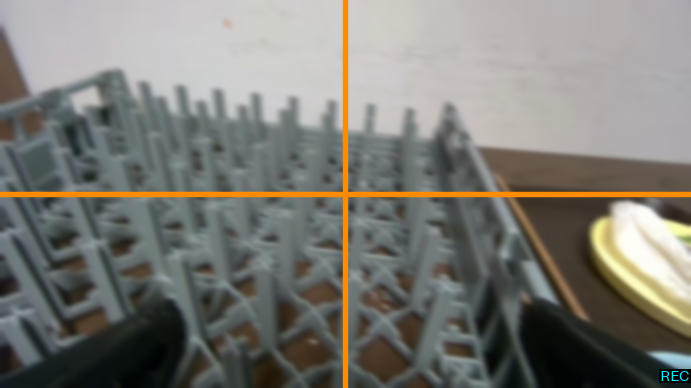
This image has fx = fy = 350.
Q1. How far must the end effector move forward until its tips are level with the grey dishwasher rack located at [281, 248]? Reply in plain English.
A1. 14.7 cm from the fingertips.

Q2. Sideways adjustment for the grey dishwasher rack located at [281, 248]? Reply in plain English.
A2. 5.0 cm left or so.

